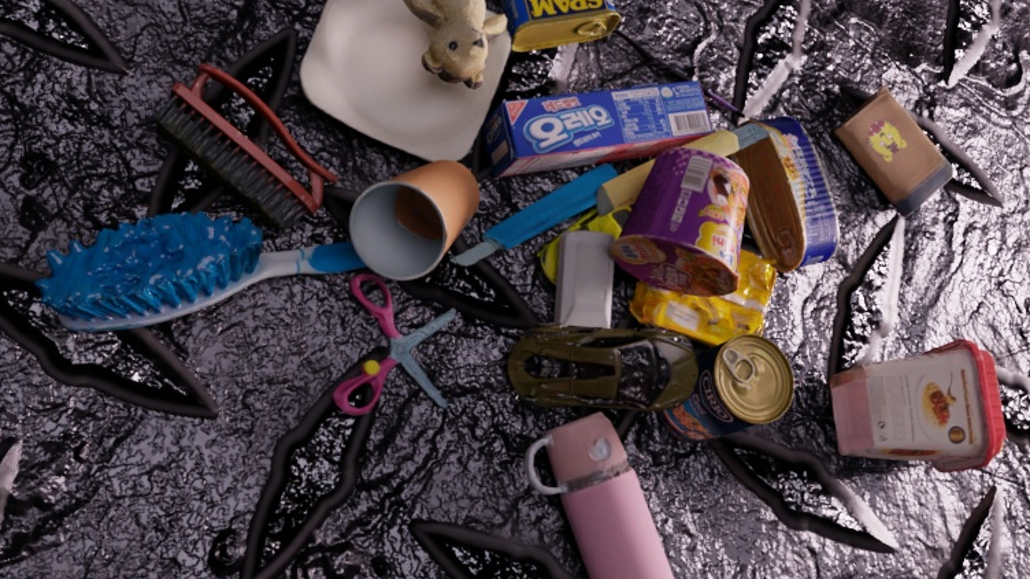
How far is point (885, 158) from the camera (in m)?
1.264
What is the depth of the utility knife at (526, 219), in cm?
110.4
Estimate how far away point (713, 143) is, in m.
1.119
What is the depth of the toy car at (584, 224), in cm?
111.2
